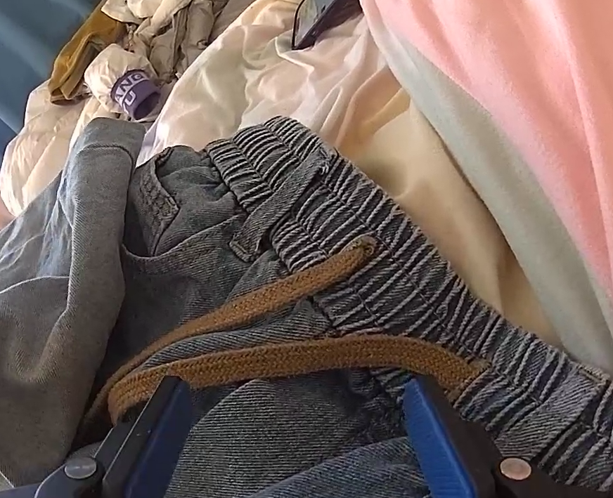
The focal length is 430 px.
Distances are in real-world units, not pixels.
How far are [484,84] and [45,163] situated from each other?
3.299 ft

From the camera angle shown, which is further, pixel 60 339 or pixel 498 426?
pixel 60 339

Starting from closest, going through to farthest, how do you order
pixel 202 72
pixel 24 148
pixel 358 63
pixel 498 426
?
pixel 498 426
pixel 358 63
pixel 202 72
pixel 24 148

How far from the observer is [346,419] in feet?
0.429

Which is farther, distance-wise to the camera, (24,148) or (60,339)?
(24,148)

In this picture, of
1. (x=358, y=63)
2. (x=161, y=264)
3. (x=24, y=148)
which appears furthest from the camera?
(x=24, y=148)

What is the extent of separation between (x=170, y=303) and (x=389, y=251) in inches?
4.12

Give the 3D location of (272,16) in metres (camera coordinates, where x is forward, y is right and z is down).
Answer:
(0.377, -0.032, -0.228)

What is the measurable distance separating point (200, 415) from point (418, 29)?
18.0 centimetres

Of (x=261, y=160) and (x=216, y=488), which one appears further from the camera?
(x=261, y=160)

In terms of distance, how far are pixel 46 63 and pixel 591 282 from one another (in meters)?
1.413

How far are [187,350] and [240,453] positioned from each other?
43 millimetres

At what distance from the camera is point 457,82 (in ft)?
0.488

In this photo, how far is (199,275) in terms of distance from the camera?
18.6cm

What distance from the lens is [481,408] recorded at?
0.113 meters

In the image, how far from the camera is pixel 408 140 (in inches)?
6.84

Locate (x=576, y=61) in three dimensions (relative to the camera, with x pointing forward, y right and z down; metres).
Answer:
(0.101, 0.080, -0.056)

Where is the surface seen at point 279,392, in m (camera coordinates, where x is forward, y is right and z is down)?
(0.138, -0.009, 0.048)

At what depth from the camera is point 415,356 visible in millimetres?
130

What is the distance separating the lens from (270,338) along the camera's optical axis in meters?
0.147

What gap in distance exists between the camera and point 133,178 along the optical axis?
0.220m

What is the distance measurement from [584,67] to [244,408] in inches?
6.02

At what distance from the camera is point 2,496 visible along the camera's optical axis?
0.061m
